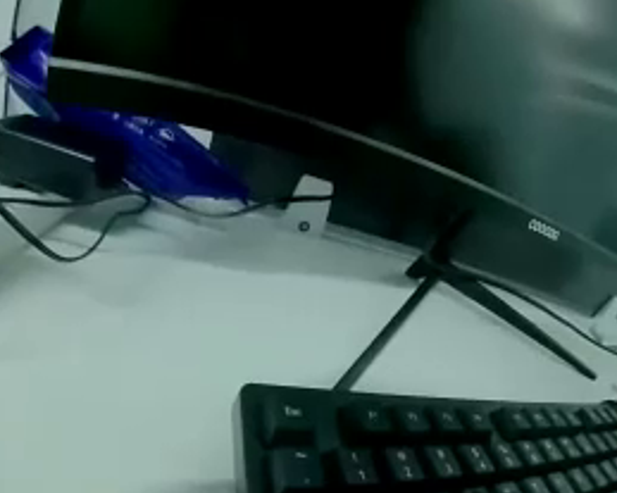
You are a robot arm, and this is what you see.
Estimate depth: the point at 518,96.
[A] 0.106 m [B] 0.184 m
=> B
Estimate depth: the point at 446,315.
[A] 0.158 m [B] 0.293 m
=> B
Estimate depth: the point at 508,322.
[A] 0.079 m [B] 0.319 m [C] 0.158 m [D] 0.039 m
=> B
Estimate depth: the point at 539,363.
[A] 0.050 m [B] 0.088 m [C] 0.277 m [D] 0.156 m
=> C
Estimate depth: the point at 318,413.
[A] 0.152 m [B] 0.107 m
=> B
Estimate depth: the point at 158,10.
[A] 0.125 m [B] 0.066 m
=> A
